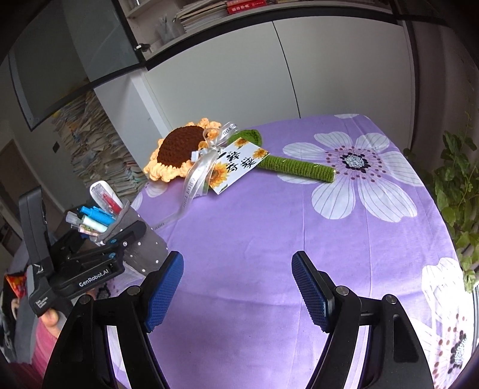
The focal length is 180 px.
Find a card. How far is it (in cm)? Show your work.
Position in the image: (242, 156)
Edge pixels: (209, 180), (255, 145)
Size in the image = sqrt((255 - 209)^2 + (180 - 145)^2) = 58 px
True size: about 10.2 cm
Depth = focal length * true size / size in the image = 180 * 10.2 / 58 = 31.7 cm
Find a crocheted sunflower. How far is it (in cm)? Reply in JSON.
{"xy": [170, 161], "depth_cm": 36.7}
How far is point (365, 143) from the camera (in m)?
0.276
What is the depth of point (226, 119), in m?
0.667
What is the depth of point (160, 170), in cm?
36.4
